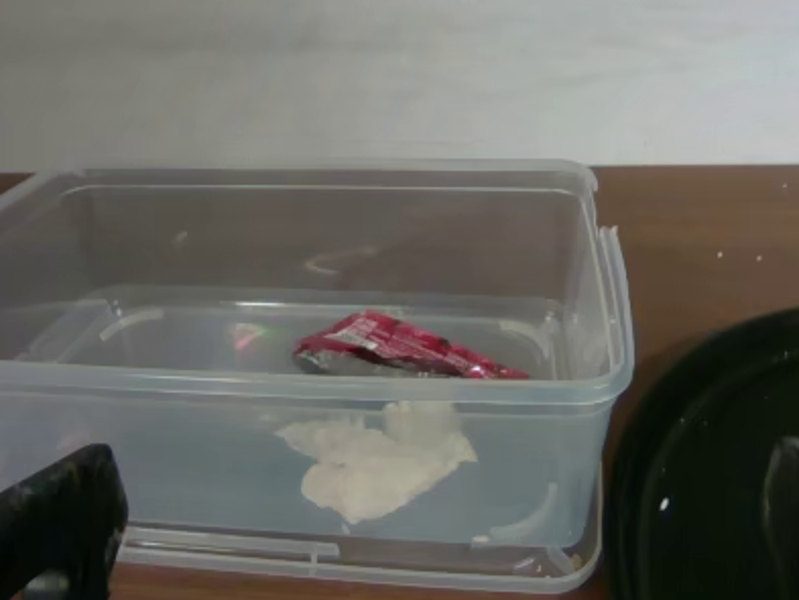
How far off are the gripper fingertips from the red wrapper? Tell me briefly. The distance from the fingertips to the red wrapper is 0.281 m.
